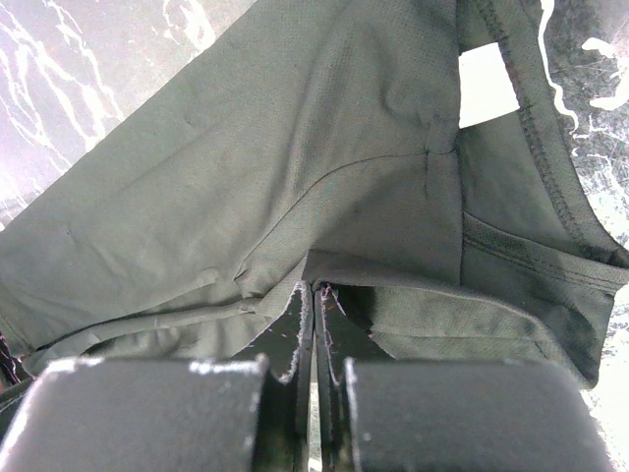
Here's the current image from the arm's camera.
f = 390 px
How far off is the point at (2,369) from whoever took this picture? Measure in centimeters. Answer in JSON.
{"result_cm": 53.4}
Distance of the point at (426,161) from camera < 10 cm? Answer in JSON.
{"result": false}
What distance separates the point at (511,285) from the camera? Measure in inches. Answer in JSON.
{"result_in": 7.9}
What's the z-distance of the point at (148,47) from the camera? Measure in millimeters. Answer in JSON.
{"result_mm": 227}
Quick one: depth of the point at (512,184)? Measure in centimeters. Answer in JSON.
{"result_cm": 18.3}
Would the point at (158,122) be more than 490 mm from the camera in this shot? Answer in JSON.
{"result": false}
